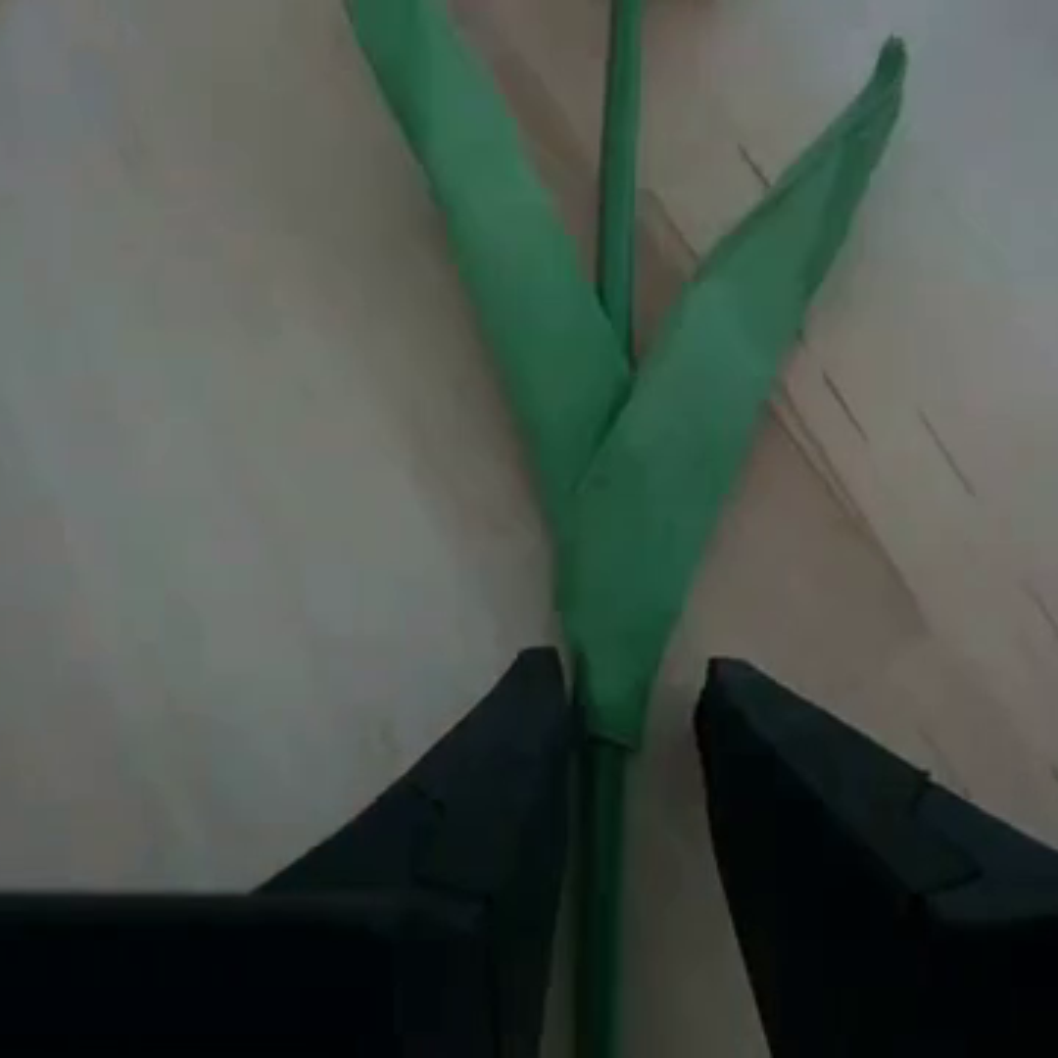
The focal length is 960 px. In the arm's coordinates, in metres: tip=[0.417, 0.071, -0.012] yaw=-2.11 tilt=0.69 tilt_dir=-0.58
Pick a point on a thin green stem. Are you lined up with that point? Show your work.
Thin green stem: pixel (603, 853)
Where the gripper would land if it went straight down: (641, 694)
Gap right in the picture ≈ -0.004 m
Gap up in the picture ≈ -0.018 m
Picture right, in the arm's axes = (cos(yaw), sin(yaw)) = (cos(-2.11), sin(-2.11)) = (-0.513, -0.858)
Picture up, in the arm's axes = (-sin(yaw), cos(yaw)) = (0.858, -0.513)
Move = gap right × picture right + gap up × picture up = -0.004 × (-0.513, -0.858) + (-0.018) × (0.858, -0.513) = (-0.013, 0.013) m
Goal = tip + move = (0.417, 0.071) + (-0.013, 0.013) = (0.404, 0.084) m
Length of the move = √((-0.013)² + 0.013²) = 0.018 m
Lined up (within 0.02 m)? 0.018 < 0.02, so yes
